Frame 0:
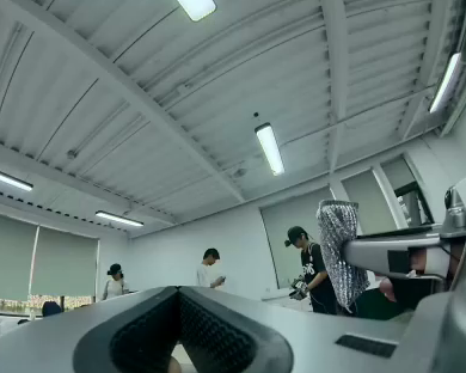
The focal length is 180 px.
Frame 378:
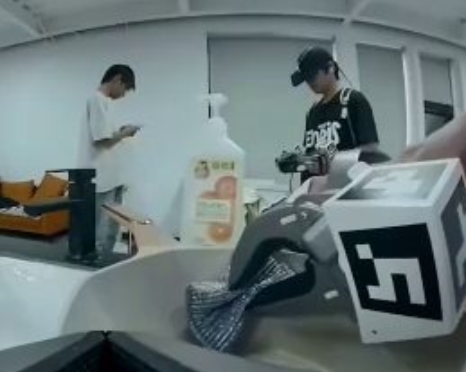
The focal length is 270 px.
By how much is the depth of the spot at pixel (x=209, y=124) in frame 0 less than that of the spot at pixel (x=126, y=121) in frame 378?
3.0 feet
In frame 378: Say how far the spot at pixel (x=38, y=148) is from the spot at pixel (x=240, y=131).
8.4 feet
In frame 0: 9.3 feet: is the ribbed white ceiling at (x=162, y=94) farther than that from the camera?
nope
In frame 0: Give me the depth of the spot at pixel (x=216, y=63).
4.9 feet
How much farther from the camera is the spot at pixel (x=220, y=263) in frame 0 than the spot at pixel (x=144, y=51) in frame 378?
2.6 feet
